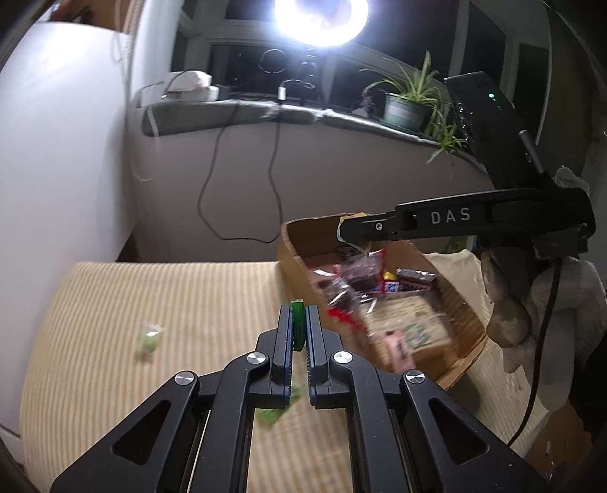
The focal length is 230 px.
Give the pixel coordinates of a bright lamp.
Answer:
(321, 19)

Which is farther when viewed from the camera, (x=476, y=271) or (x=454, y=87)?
(x=476, y=271)

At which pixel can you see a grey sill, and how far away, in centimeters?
(235,110), 44.2 centimeters

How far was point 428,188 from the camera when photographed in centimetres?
67.6

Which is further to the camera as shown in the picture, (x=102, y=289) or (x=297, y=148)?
(x=297, y=148)

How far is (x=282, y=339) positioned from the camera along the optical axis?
9.2 centimetres

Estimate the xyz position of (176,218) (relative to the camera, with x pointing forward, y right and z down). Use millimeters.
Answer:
(560, -328, -91)

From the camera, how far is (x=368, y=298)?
245mm

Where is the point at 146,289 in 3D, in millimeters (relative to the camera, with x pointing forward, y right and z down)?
(245, -192, 46)

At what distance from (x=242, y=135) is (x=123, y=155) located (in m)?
0.302

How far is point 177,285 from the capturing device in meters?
0.262

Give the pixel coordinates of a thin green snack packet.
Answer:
(298, 325)

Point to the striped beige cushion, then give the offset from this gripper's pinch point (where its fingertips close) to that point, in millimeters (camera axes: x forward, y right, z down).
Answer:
[151,296], offset (110, -180, 19)

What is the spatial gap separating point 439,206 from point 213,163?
522 mm

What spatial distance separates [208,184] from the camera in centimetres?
52.6

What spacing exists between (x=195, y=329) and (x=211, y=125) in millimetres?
443

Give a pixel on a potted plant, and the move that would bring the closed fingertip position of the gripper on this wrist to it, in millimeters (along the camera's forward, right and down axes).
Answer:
[408,102], offset (400, 321, -478)

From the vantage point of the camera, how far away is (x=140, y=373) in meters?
0.166

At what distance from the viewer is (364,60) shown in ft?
3.093

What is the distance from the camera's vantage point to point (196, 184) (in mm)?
519

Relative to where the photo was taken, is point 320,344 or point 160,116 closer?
point 320,344

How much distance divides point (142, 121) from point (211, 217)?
31.8 cm

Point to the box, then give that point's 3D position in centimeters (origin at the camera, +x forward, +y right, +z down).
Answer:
[292,258], at (26.0, -0.8, 0.7)
